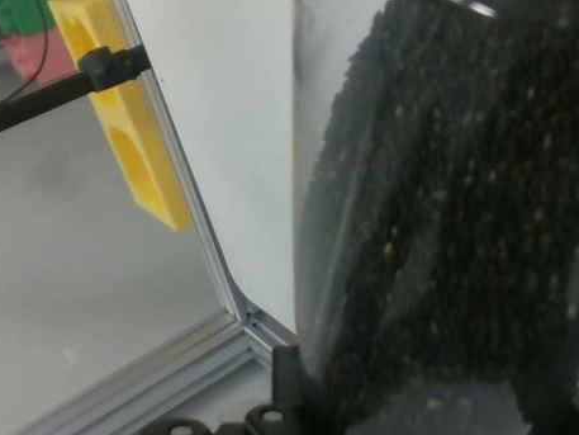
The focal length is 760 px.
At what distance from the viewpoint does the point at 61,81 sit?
71.6cm

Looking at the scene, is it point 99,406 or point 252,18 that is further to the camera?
point 99,406

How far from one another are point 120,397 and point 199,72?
0.446 meters

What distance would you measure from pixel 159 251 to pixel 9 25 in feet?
3.590

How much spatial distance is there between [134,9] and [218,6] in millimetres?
160

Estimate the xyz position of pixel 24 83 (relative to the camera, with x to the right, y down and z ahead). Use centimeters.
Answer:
(-73.9, -37.5, 216.4)

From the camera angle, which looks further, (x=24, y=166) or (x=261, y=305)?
(x=24, y=166)

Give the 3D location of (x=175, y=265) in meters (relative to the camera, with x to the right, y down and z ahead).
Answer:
(-0.177, 0.075, 1.187)

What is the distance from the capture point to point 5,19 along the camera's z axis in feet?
6.638

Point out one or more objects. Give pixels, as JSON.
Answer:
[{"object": "jar", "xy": [488, 217]}]

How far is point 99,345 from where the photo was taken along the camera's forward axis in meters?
1.069

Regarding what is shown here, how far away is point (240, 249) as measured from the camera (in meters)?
0.743

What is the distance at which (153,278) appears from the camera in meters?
1.172

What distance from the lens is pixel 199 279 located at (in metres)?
1.146

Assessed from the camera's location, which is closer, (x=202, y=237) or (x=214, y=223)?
(x=214, y=223)

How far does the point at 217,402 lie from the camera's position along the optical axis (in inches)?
36.40

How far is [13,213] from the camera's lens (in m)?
1.410

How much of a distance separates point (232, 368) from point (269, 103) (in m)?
0.504
